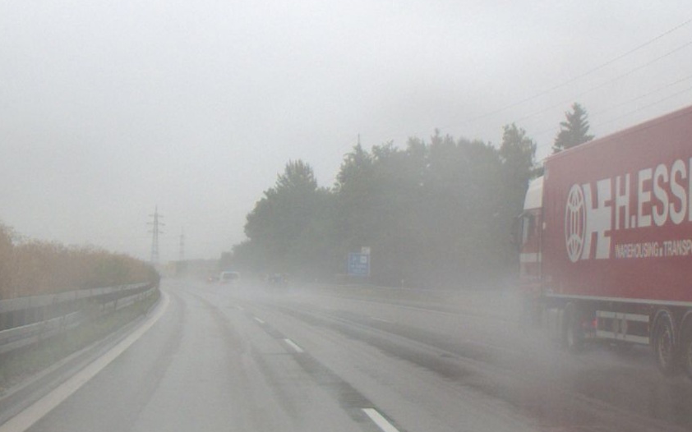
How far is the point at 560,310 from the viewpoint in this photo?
1104 inches

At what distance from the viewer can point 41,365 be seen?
20.7 meters

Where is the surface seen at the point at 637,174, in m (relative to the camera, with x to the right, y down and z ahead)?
(4.99, -0.67, 23.22)

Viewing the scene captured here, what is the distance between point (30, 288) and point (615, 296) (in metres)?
10.5

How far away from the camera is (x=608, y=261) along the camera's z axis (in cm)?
2468

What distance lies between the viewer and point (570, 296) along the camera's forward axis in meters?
27.3

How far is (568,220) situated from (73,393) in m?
13.3

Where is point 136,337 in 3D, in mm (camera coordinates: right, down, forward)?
(-5275, 2916, 32978)

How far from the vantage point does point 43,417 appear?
559 inches

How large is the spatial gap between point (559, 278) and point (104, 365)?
403 inches

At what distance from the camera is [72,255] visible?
36139mm

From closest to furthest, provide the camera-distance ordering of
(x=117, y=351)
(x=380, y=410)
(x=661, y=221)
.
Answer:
(x=380, y=410), (x=661, y=221), (x=117, y=351)

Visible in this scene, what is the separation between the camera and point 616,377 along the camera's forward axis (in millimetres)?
25497

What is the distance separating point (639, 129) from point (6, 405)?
41.0 ft

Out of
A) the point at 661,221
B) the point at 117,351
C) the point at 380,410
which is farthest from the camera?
the point at 117,351

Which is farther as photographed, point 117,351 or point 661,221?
point 117,351

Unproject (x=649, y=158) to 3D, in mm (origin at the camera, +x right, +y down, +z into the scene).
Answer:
(5021, -889, 22457)

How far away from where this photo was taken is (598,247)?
25.4 m

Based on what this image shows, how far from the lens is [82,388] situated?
18.2m

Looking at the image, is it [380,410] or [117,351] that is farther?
[117,351]

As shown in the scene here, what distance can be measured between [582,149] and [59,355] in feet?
35.8

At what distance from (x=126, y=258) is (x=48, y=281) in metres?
18.6
